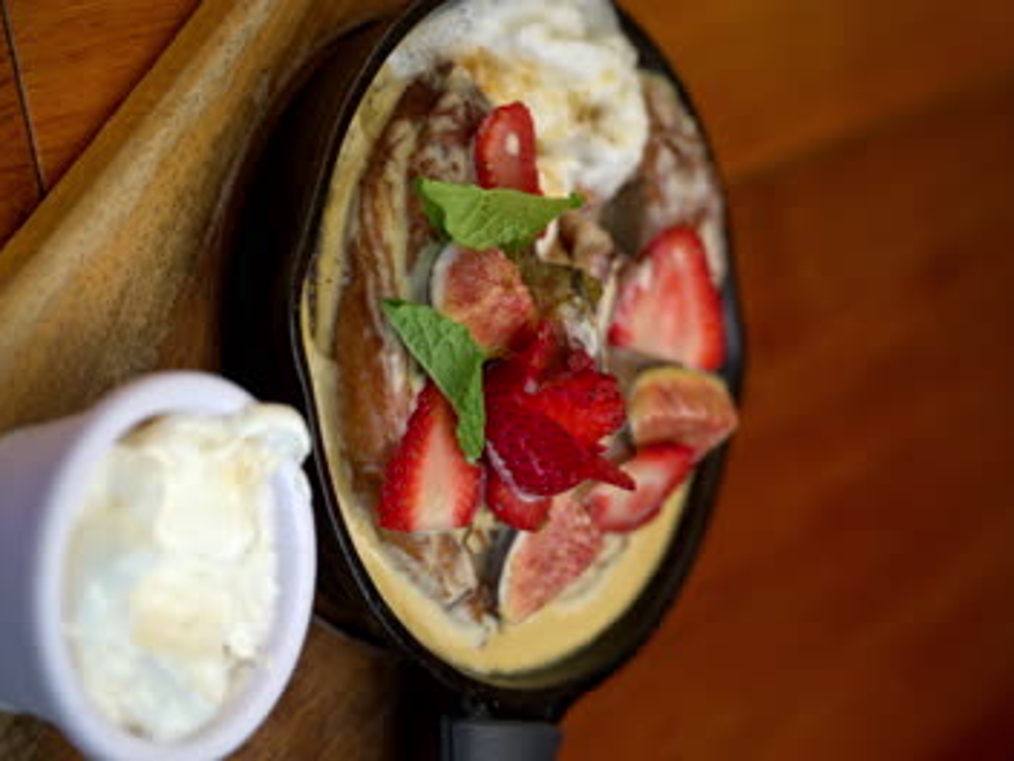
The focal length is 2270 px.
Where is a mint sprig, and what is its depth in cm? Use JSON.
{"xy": [488, 214], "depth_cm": 43.6}
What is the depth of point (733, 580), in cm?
58.7
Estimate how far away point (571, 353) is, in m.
0.45
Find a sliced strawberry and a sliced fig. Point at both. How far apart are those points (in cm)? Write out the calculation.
Sliced strawberry: pixel (430, 471), depth ≈ 43.8 cm
Sliced fig: pixel (548, 560), depth ≈ 47.2 cm
Difference across the image ≈ 3.0 cm
Depth difference = 47.2 − 43.8 = 3.4 cm
Straight-line distance = √(difference across the image² + depth difference²) = √(3.0² + 3.4²) = 4.5 cm
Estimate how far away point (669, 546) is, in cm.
50.7
